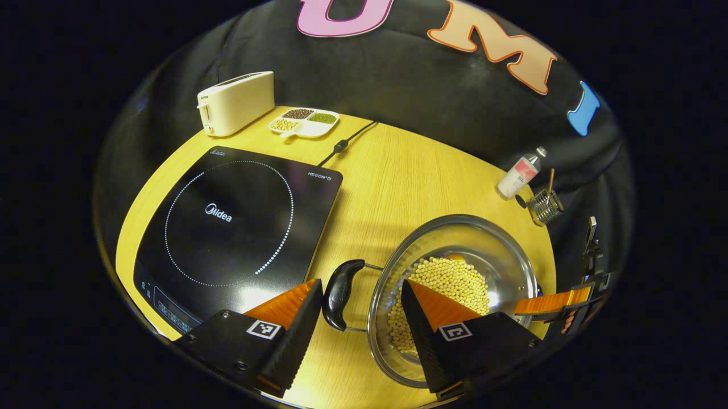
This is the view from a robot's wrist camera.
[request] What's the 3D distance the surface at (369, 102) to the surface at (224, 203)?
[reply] Approx. 17.5 inches.
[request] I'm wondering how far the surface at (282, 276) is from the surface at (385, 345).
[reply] Approx. 5.5 inches.
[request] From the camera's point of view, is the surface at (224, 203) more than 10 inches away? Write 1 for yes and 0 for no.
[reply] 0
